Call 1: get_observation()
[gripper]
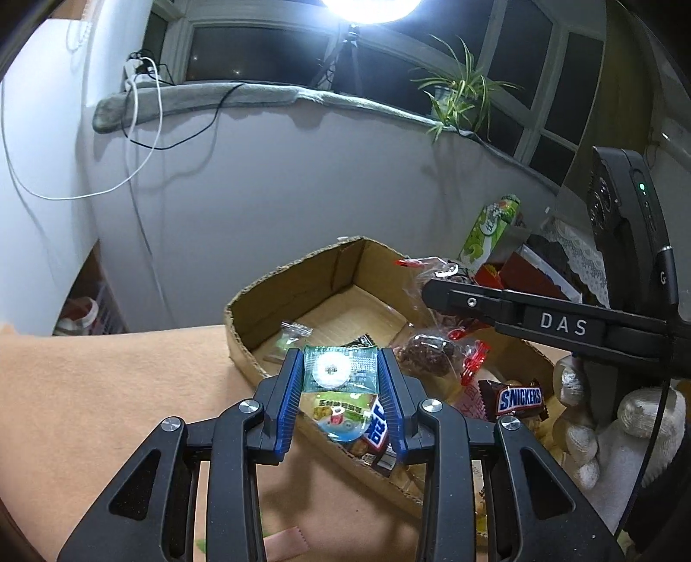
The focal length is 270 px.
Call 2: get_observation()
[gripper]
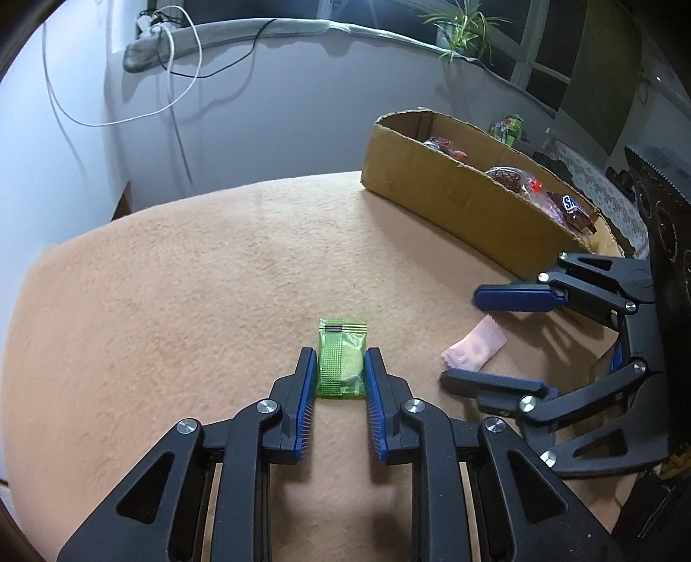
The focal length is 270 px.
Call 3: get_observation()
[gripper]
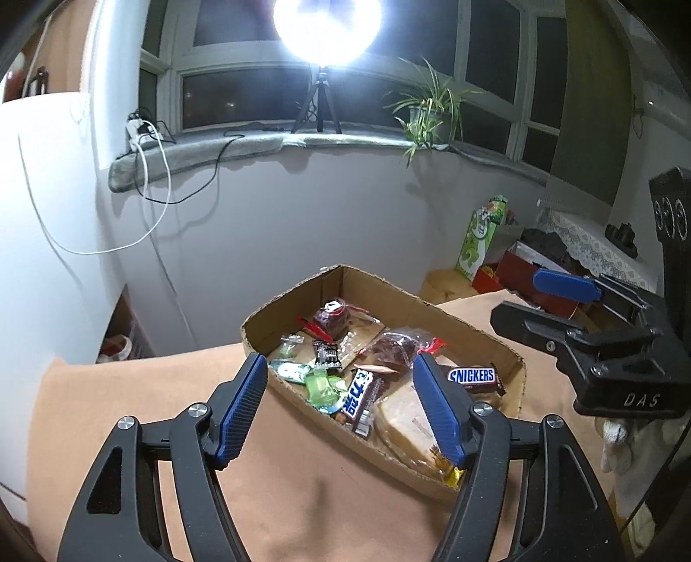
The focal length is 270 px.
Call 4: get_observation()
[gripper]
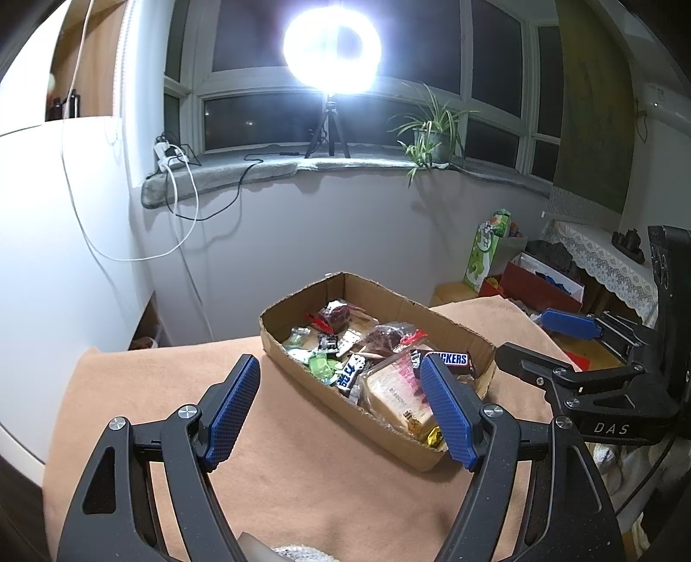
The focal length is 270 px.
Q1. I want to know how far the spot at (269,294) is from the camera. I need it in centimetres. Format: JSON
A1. {"estimate_cm": 78.6}

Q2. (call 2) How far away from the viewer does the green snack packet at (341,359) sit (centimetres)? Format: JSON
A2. {"estimate_cm": 12.0}

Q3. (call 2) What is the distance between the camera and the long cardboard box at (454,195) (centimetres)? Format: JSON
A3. {"estimate_cm": 17.3}

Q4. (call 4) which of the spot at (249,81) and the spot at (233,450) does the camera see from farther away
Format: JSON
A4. {"estimate": "spot at (249,81)"}

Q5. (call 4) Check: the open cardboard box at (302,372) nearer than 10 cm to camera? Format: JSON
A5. {"estimate": false}

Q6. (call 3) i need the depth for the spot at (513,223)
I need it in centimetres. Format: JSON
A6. {"estimate_cm": 83.9}

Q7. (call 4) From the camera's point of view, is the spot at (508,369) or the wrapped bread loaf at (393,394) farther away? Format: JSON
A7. {"estimate": "wrapped bread loaf at (393,394)"}

